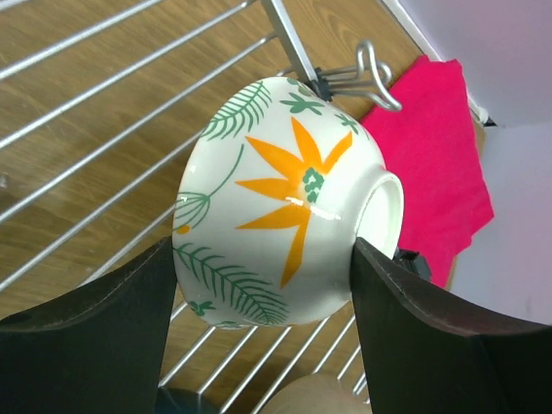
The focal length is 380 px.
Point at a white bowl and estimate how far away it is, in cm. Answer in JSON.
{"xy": [286, 179], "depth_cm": 13.0}
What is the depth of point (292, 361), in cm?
32.0
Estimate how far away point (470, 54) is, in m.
0.46
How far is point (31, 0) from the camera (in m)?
0.20
